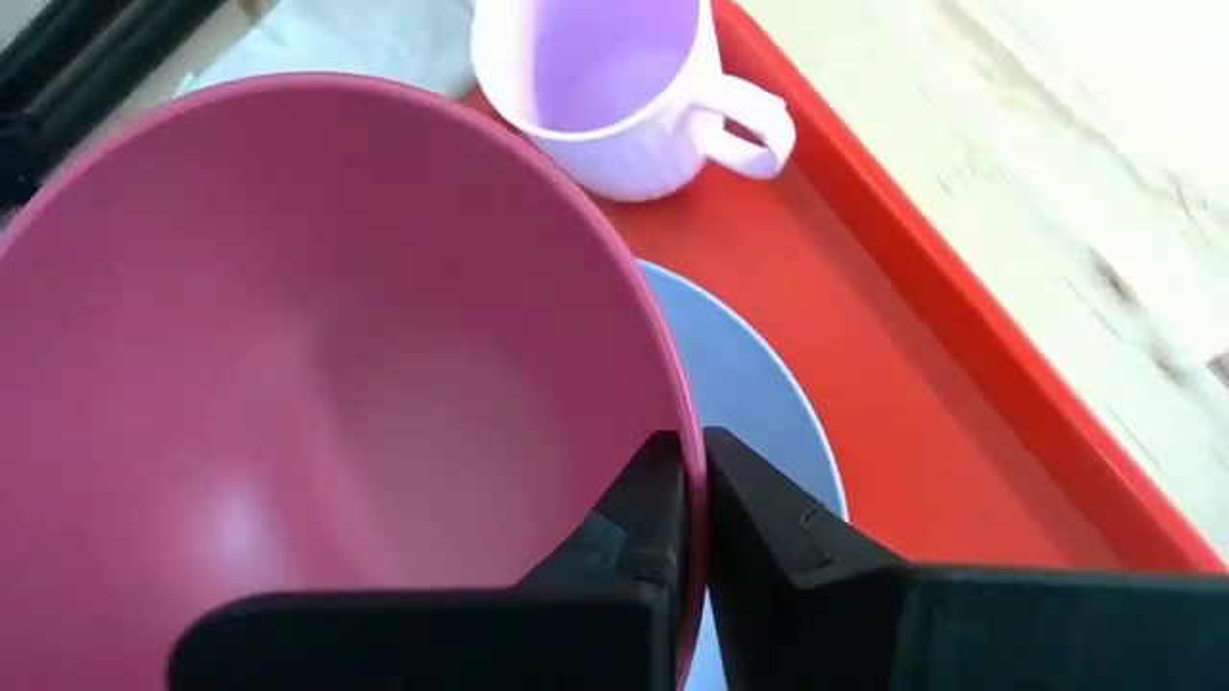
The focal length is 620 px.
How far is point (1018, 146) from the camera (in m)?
0.261
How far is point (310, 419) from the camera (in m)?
0.158
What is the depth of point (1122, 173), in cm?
25.0
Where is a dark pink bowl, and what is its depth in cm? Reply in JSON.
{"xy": [342, 375], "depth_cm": 15.7}
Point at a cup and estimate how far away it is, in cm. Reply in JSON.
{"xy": [603, 79], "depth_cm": 28.6}
